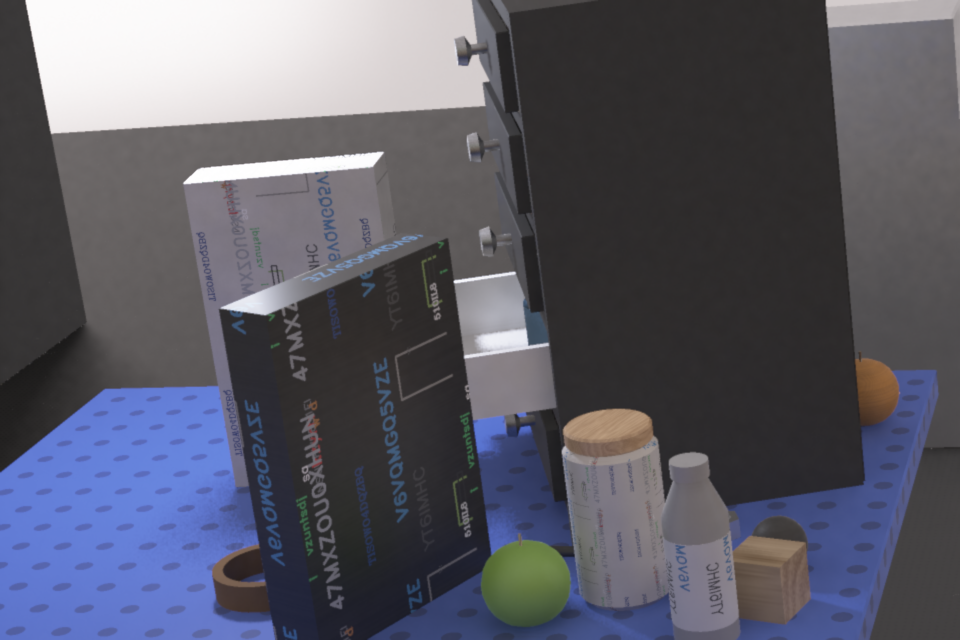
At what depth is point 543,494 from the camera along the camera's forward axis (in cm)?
207.4

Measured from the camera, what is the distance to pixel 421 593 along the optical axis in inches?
73.49

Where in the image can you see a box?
[358, 439]

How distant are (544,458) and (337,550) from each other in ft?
1.068

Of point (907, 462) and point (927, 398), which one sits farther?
point (927, 398)

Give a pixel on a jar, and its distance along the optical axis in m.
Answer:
(616, 508), 1.780 m

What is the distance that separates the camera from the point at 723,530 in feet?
5.607

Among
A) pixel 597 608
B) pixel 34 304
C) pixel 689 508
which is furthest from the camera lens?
pixel 34 304

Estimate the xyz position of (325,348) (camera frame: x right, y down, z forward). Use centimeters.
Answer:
(-12.1, 2.2, 175.1)

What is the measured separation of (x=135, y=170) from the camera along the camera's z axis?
650.3 centimetres

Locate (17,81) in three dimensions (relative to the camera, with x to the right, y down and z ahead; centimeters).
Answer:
(-98.9, -51.0, 477.5)

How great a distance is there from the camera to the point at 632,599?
1.803 meters

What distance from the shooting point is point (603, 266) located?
1.918 meters

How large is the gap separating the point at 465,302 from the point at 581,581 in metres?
0.446

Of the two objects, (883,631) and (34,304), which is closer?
(883,631)

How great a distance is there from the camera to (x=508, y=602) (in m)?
1.776

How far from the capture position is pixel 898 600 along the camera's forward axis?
10.376 ft

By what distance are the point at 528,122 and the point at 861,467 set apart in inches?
17.25

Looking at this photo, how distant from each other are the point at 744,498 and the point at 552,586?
0.930ft
